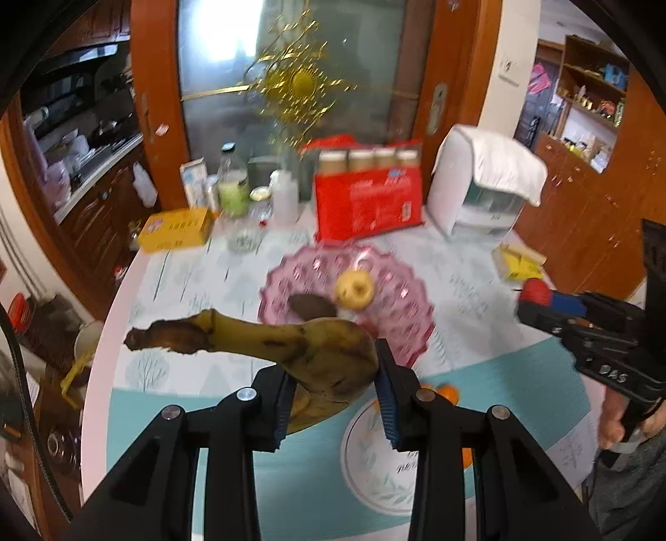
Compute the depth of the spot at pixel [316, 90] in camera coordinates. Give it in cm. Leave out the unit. 48.0
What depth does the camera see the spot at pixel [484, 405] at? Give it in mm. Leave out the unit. 345
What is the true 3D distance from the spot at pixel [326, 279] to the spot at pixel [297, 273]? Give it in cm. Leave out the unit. 5.7
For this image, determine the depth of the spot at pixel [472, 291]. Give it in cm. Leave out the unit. 51.3
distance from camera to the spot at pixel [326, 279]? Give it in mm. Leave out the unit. 476
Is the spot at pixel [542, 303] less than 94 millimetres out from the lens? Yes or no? No.
